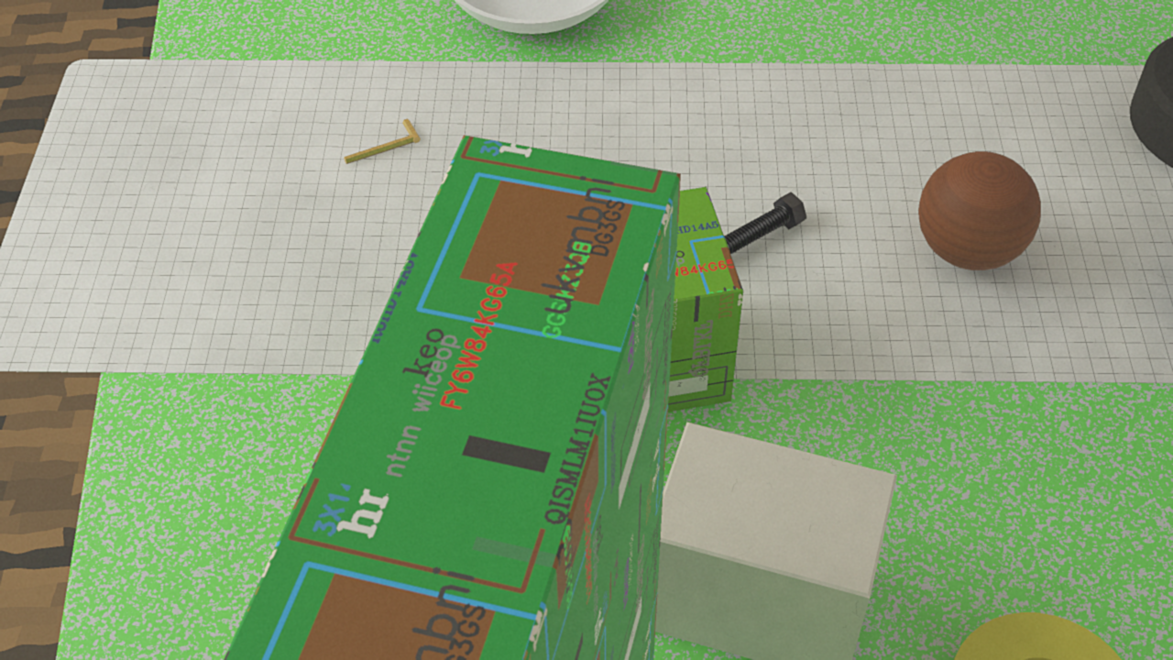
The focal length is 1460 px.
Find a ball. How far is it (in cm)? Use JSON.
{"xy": [980, 211], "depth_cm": 67.0}
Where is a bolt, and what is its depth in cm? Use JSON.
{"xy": [768, 222], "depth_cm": 71.8}
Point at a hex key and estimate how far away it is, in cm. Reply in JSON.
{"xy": [386, 146], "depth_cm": 76.5}
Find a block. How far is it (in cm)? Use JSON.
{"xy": [768, 547], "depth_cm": 53.3}
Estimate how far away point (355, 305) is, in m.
0.70
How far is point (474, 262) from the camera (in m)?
0.33
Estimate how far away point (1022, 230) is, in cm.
67.5
